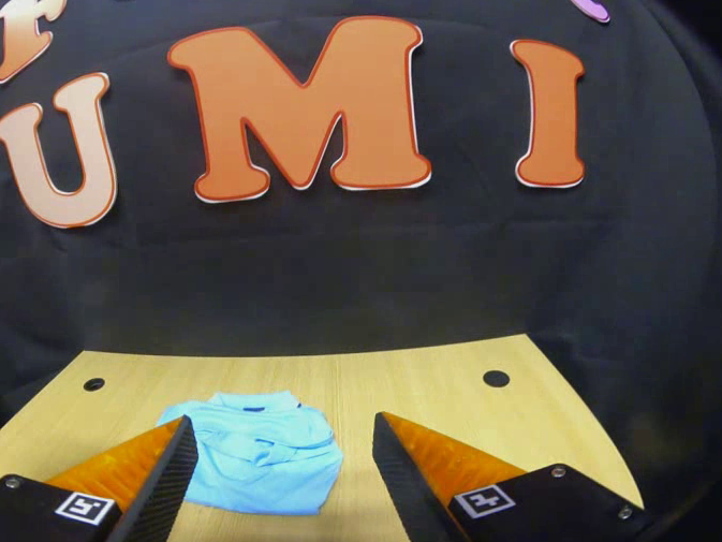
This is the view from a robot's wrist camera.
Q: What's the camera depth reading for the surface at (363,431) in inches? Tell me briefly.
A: Looks like 19.8 inches.
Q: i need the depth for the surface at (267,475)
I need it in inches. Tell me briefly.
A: Roughly 15.3 inches from the viewpoint.
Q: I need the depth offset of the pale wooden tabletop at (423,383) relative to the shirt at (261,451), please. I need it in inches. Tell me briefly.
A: Estimated 8.1 inches.
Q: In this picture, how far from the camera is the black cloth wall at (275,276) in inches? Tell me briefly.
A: About 23.6 inches from the camera.
